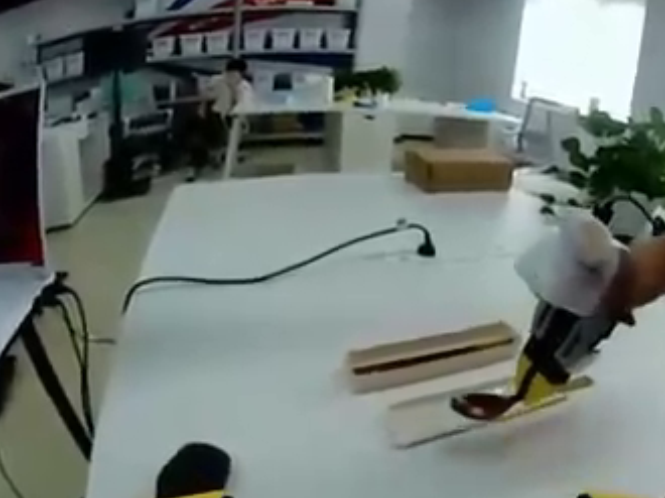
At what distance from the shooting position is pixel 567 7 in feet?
10.812

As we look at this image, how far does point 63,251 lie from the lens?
2.771 metres

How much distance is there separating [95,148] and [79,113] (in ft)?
1.597

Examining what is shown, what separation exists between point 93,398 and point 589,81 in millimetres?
4212

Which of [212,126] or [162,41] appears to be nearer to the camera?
[212,126]

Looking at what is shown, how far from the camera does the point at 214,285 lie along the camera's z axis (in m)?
0.695

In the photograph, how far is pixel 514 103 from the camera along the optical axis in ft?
14.147

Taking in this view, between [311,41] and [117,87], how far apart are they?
9.092ft

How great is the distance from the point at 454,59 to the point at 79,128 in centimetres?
495.8

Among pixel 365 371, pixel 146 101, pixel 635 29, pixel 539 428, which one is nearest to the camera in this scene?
pixel 539 428

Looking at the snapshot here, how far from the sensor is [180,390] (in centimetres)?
47.0

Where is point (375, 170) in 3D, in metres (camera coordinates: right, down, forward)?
(0.324, -0.618, 3.310)

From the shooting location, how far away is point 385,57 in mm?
5638

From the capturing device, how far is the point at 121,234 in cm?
297.1

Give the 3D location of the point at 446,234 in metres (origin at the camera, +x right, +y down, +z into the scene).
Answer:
(0.242, -0.032, 0.894)

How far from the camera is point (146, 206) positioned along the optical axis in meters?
3.518

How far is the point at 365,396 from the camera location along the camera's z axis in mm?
463

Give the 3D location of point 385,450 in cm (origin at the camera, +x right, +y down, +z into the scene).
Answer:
(4.8, 19.9, 38.9)

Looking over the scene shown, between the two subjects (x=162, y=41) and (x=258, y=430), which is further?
(x=162, y=41)

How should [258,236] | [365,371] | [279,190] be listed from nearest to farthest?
[365,371]
[258,236]
[279,190]

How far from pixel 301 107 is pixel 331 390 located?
3.039 metres

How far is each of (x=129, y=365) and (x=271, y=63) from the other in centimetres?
569.4

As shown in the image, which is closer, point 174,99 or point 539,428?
point 539,428
